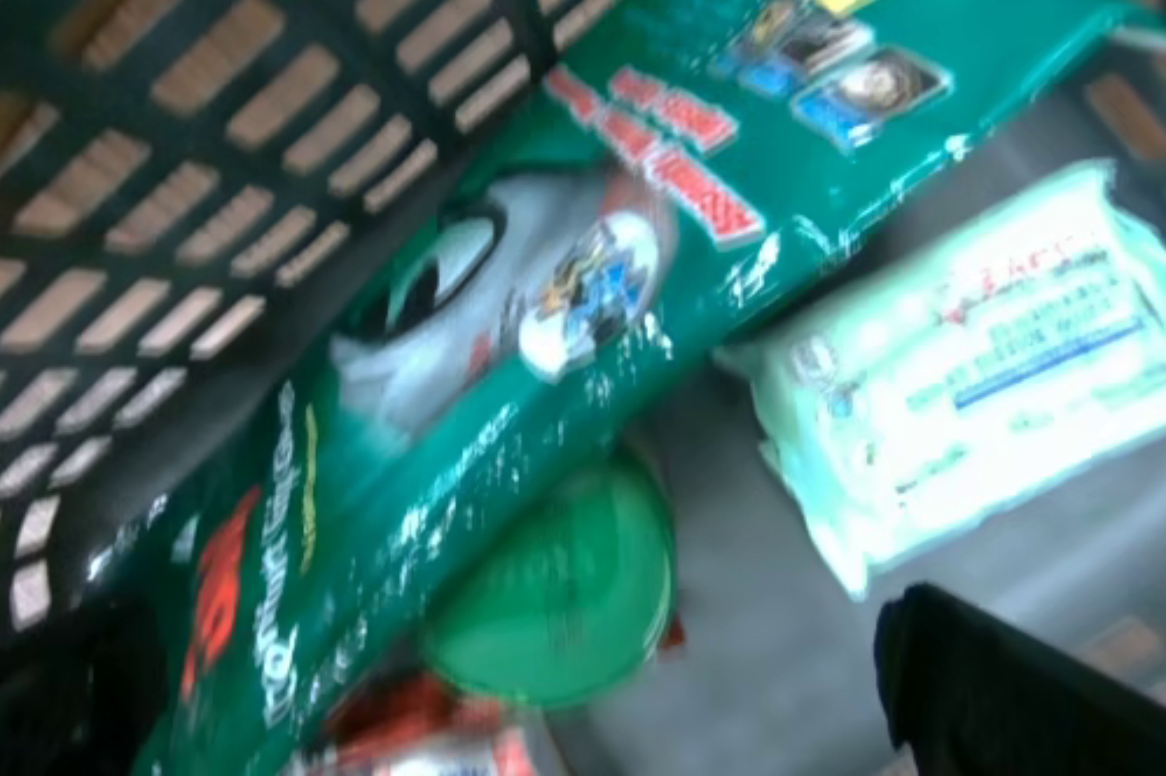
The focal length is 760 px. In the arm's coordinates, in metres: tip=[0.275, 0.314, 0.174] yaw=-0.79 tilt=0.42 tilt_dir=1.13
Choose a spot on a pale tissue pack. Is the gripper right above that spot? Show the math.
Pale tissue pack: pixel (1031, 347)
Spot straight below the gripper: (579, 491)
Gap right in the picture ≈ 0.115 m
Gap up in the picture ≈ 0.031 m
Picture right, in the arm's axes = (cos(yaw), sin(yaw)) = (cos(-0.79), sin(-0.79)) = (0.704, -0.710)
Picture up, in the arm's axes = (-sin(yaw), cos(yaw)) = (0.710, 0.704)
Move = gap right × picture right + gap up × picture up = 0.115 × (0.704, -0.710) + 0.031 × (0.710, 0.704) = (0.103, -0.060) m
Target = tip + move = (0.275, 0.314) + (0.103, -0.060) = (0.378, 0.254) m
Length of the move = √(0.103² + (-0.060)²) = 0.119 m
Lined up (within 0.02 m)? 0.119 ≥ 0.02, so no
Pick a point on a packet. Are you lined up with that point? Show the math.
Packet: pixel (653, 206)
Spot straight below the gripper: (579, 491)
Gap right in the picture ≈ 0.015 m
Gap up in the picture ≈ 0.059 m
Picture right, in the arm's axes = (cos(yaw), sin(yaw)) = (cos(-0.79), sin(-0.79)) = (0.704, -0.710)
Picture up, in the arm's axes = (-sin(yaw), cos(yaw)) = (0.710, 0.704)
Move = gap right × picture right + gap up × picture up = 0.015 × (0.704, -0.710) + 0.059 × (0.710, 0.704) = (0.052, 0.031) m
Target = tip + move = (0.275, 0.314) + (0.052, 0.031) = (0.327, 0.345) m
Length of the move = √(0.052² + 0.031²) = 0.061 m
Lined up (within 0.02 m)? 0.061 ≥ 0.02, so no
